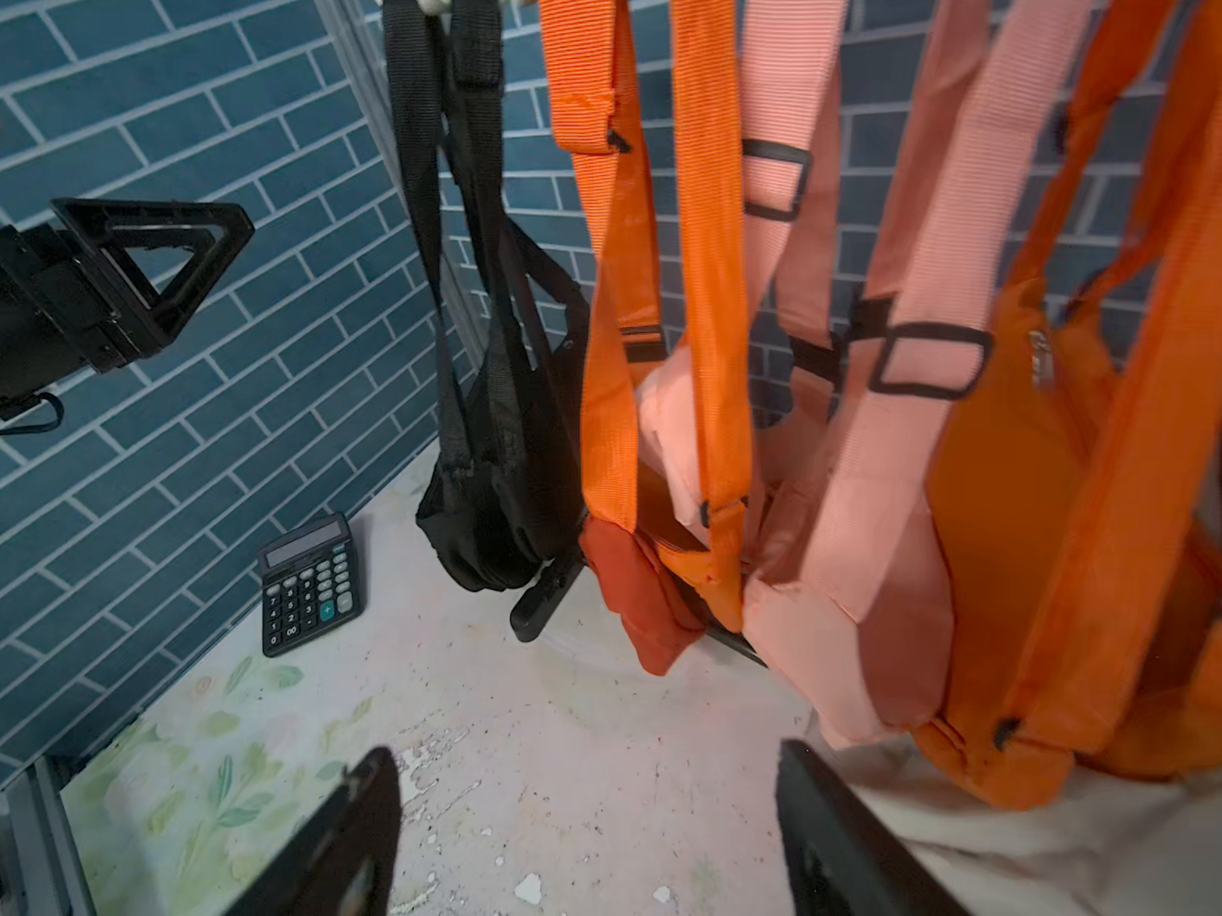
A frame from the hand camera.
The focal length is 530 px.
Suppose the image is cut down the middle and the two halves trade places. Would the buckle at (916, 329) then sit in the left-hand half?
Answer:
yes
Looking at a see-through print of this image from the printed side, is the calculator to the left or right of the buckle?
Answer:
left
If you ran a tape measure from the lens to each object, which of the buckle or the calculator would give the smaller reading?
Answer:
the buckle
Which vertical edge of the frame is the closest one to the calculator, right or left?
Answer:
left
